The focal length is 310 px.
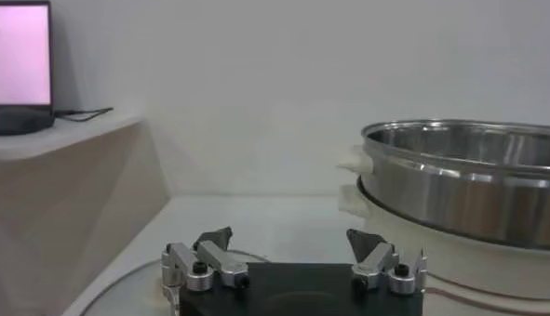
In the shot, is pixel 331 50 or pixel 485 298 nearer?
pixel 485 298

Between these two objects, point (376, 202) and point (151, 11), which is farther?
point (151, 11)

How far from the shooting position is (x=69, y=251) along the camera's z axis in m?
0.841

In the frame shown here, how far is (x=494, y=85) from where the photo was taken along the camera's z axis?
0.665m

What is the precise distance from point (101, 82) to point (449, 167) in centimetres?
74.8

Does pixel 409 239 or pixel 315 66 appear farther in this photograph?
pixel 315 66

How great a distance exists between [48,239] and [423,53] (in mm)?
1060

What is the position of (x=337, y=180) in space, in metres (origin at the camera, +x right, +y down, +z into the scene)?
(0.153, 0.056, 0.751)

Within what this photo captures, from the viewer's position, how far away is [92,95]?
0.735 m

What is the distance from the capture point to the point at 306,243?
0.553 m

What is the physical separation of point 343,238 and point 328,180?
8.28 inches

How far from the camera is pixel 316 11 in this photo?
2.175 feet

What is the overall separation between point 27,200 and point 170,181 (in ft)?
1.284

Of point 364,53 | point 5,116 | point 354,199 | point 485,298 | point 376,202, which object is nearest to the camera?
point 485,298

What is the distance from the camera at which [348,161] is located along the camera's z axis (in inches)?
15.01

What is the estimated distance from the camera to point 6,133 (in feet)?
1.633

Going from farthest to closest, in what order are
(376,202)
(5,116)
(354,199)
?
1. (5,116)
2. (354,199)
3. (376,202)

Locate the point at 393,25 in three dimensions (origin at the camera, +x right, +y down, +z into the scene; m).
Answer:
(0.258, -0.288, 0.660)

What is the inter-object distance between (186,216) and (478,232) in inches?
22.11

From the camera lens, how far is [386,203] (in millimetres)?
350

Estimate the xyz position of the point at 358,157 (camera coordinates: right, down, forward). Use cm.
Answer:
(10.5, 0.0, 38.3)

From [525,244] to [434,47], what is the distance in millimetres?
528

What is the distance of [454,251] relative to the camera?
299mm
